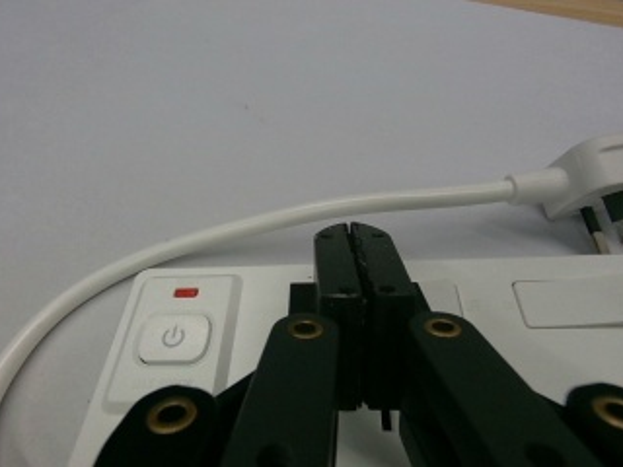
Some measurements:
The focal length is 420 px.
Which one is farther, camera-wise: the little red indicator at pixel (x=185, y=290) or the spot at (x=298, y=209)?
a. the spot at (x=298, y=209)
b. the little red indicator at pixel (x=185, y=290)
a

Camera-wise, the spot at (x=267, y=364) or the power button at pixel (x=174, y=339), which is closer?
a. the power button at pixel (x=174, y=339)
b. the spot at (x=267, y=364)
b

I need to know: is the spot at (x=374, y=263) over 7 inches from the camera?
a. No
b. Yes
a

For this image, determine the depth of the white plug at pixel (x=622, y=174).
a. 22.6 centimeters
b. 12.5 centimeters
b

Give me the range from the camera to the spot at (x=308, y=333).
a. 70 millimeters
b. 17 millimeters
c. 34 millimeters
a

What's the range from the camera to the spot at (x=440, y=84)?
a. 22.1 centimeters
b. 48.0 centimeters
a

